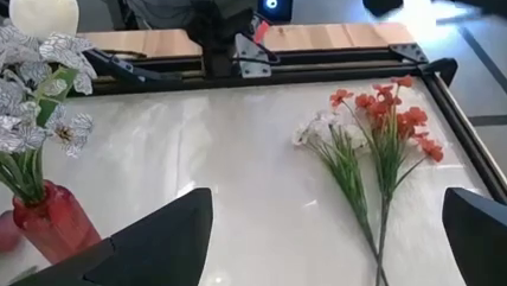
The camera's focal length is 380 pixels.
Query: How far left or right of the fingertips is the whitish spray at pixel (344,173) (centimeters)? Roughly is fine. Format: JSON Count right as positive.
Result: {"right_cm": 5}
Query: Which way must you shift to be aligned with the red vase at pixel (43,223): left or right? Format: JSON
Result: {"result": "left"}
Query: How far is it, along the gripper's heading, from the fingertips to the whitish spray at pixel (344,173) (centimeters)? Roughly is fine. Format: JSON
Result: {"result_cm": 39}
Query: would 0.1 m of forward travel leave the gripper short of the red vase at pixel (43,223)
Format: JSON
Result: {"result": true}
